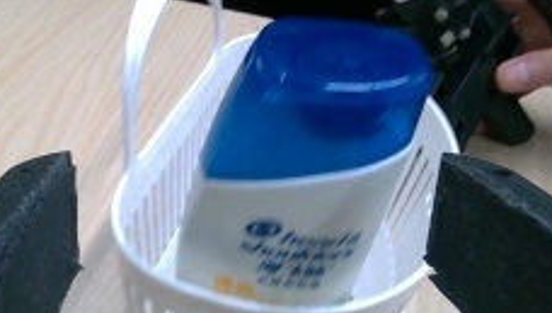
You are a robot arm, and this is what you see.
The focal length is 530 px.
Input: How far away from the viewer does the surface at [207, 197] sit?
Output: 145 mm
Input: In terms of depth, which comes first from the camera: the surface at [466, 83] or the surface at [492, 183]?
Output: The surface at [492, 183]
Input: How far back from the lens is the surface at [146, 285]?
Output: 157 mm
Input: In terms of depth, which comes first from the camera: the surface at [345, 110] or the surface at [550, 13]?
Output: The surface at [345, 110]
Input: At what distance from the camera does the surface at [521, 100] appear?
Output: 449 mm
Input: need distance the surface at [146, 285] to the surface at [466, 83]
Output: 226 mm
